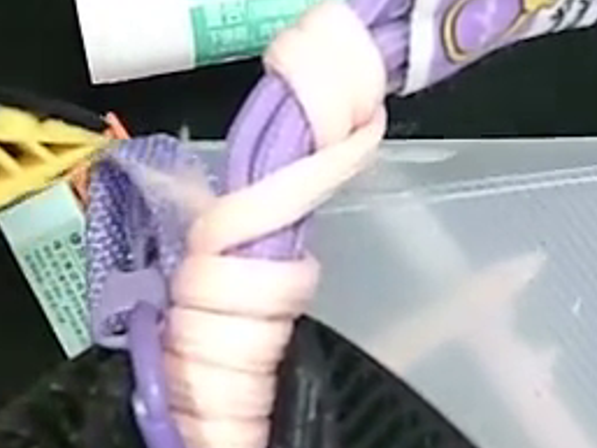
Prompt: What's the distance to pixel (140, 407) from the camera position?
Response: 4.3 inches.

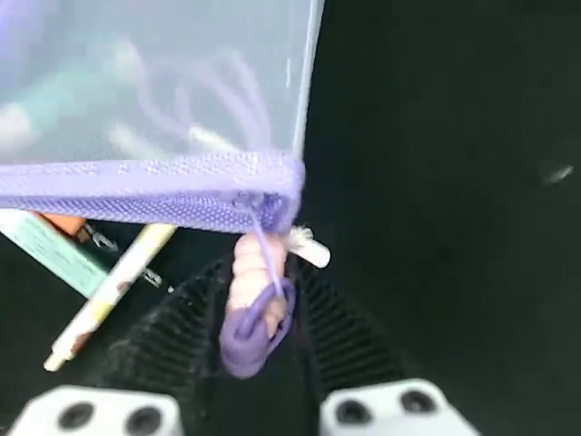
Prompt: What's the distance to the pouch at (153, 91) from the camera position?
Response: 9.0 inches.

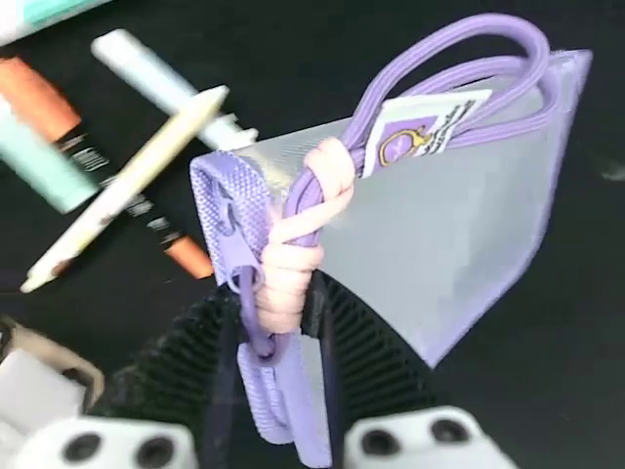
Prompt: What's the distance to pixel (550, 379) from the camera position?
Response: 12.8 inches.

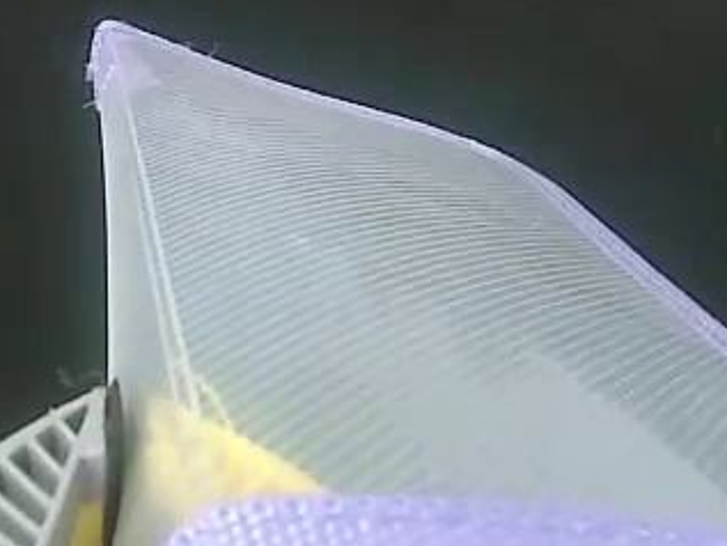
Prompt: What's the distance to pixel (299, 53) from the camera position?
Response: 13.7 inches.

